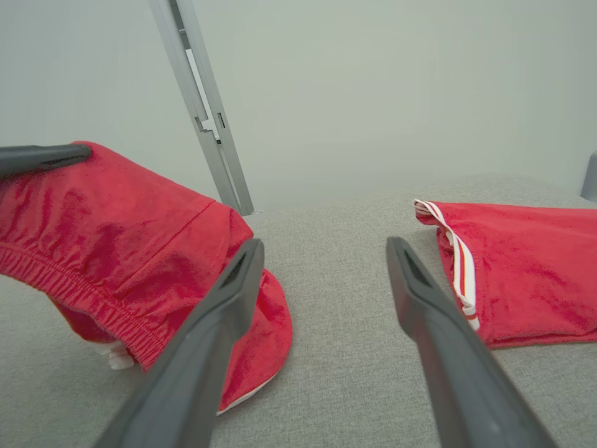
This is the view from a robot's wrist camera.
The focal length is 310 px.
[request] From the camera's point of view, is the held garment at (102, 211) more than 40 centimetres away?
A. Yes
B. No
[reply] B
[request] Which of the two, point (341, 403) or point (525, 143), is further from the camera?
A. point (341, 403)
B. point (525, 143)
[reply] B
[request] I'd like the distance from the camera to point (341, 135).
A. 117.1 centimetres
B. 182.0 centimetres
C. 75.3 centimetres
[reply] C
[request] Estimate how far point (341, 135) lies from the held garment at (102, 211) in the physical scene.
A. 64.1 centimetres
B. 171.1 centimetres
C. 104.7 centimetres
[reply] A
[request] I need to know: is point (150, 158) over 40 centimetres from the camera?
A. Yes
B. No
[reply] A
